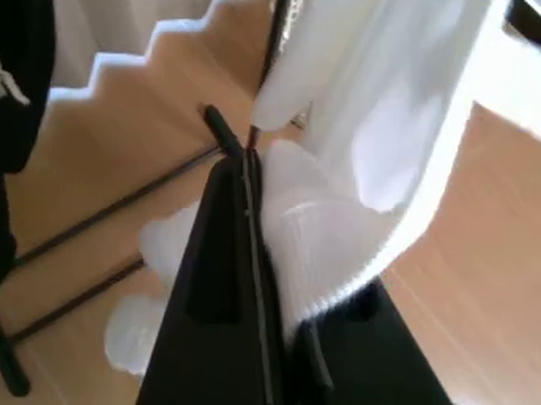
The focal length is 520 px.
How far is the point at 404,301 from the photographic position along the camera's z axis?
1.313 m

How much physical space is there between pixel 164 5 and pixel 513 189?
1080 millimetres

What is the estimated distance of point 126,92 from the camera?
1.440 m

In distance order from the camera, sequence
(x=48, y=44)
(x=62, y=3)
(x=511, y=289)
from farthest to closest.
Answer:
(x=511, y=289) > (x=62, y=3) > (x=48, y=44)

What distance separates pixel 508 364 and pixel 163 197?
0.940 metres

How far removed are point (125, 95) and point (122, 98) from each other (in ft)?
0.044

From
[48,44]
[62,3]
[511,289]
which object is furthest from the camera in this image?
[511,289]

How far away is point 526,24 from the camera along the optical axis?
5.196 ft

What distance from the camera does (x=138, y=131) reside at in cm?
140.5

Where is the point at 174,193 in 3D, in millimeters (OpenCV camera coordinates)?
(-257, -26, 1360)

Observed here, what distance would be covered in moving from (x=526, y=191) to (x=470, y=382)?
0.534 metres

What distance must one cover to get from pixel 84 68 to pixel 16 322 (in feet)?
2.241

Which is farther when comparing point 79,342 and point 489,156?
point 489,156

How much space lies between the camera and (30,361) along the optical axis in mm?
1203

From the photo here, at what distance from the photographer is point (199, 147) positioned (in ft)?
4.630

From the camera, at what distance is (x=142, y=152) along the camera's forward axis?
1388 millimetres

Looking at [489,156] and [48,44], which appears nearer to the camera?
[48,44]

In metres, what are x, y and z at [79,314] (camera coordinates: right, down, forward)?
(-0.473, 0.277, 1.249)

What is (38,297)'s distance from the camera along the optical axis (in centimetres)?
124.1

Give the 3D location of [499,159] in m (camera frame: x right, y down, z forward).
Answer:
(0.622, -0.119, 1.477)

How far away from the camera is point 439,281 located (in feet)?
4.407

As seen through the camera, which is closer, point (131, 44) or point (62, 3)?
point (62, 3)

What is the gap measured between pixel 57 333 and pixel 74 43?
0.722 m
